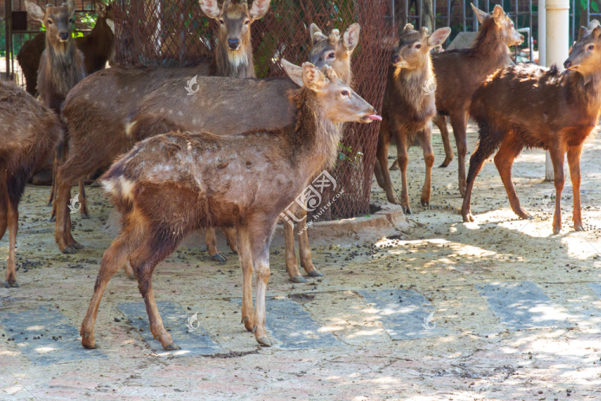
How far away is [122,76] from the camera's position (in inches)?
614

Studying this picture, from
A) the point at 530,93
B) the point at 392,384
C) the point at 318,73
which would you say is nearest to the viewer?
the point at 392,384

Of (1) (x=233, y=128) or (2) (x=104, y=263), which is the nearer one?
(2) (x=104, y=263)

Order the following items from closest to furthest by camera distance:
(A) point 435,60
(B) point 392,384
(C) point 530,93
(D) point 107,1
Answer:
(B) point 392,384, (C) point 530,93, (A) point 435,60, (D) point 107,1

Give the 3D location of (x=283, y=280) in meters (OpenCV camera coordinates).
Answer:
(-0.15, 0.68, 14.25)

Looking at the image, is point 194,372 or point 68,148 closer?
point 194,372

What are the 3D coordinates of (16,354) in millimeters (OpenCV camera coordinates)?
(-1760, 958, 10378)

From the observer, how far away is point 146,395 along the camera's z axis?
30.2 ft

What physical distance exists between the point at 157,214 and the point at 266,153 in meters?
1.28

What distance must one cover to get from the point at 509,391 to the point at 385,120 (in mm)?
10532

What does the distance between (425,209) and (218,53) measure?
16.8ft

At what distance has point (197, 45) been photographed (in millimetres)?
16791

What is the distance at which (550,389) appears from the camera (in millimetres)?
9520

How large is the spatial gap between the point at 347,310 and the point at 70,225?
459 centimetres

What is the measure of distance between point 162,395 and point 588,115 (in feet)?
28.1

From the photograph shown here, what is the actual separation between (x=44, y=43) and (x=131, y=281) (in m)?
10.7

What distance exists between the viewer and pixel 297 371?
33.2 feet

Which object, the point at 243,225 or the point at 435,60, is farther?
the point at 435,60

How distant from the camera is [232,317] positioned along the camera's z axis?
40.0 feet

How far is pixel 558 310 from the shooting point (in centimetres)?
1245

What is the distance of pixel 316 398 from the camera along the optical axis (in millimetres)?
9248

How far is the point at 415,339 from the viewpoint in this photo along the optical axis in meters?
11.3

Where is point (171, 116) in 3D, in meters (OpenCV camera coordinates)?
(-1.12, -0.73, 14.52)
